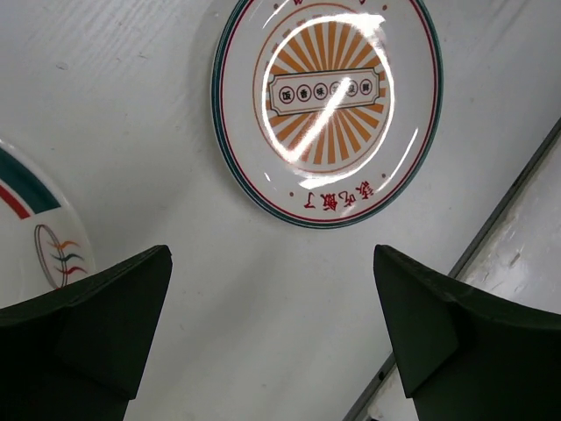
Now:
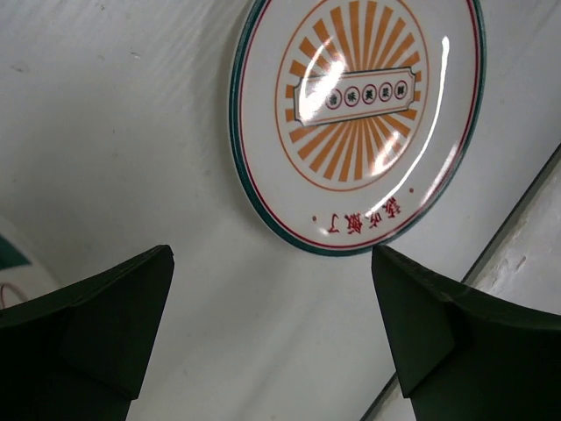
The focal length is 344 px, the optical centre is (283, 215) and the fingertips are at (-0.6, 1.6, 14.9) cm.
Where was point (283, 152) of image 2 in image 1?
[261, 136]
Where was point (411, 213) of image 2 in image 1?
[384, 195]
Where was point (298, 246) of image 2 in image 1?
[279, 217]
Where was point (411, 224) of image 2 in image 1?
[384, 204]
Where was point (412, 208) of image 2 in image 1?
[384, 191]
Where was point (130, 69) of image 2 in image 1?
[138, 68]
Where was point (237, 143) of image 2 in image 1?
[220, 125]
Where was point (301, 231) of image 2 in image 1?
[280, 204]
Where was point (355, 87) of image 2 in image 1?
[323, 83]
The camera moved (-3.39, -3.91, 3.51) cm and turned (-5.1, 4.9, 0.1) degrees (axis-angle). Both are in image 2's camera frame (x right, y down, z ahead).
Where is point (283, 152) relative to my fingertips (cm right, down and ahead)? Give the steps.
Match in image 1: (261, 136)
Lens distortion: small
Corrected for the turn = (261, 136) rotated by (5.1, -4.9, -0.1) degrees = (230, 102)
Disparity in x = 230 - 283 = -53 px
Pixels from centre = 230 - 283 = -53 px
Depth = (focal length · move right - pixels from centre · move ahead) / disparity = (344 · (-3.39) - (-53) · 3.51) / (-53) = (-1166.16 - (-186.03)) / (-53) = -980.13 / (-53) = 18.5 cm
Right of the camera = (x - centre x) · depth / focal length = (283 - 283) · 18.5 / 344 = 0.0 cm
Down from the camera = (y - centre y) · depth / focal length = (152 - 215) · 18.5 / 344 = -3.4 cm
Offset = (right, down, depth) - fingertips = (0.0, -3.4, 18.5) - (-0.6, 1.6, 14.9) = (0.6, -5.0, 3.6) cm
Would closing now pinch that exact spot? no
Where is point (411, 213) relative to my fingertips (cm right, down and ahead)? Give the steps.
Match in image 1: (384, 195)
Lens distortion: small
Corrected for the turn = (384, 195) rotated by (5.1, -4.9, -0.1) degrees = (353, 165)
Disparity in x = 353 - 411 = -58 px
Pixels from centre = 353 - 283 = 70 px
Depth = (focal length · move right - pixels from centre · move ahead) / disparity = (344 · (-3.39) - 70 · 3.51) / (-58) = (-1166.16 - 245.7) / (-58) = -1411.86 / (-58) = 24.3 cm
Right of the camera = (x - centre x) · depth / focal length = (411 - 283) · 24.3 / 344 = 9.0 cm
Down from the camera = (y - centre y) · depth / focal length = (213 - 215) · 24.3 / 344 = -0.1 cm
Offset = (right, down, depth) - fingertips = (9.0, -0.1, 24.3) - (-0.6, 1.6, 14.9) = (9.6, -1.7, 9.4) cm
Would closing now pinch that exact spot? no
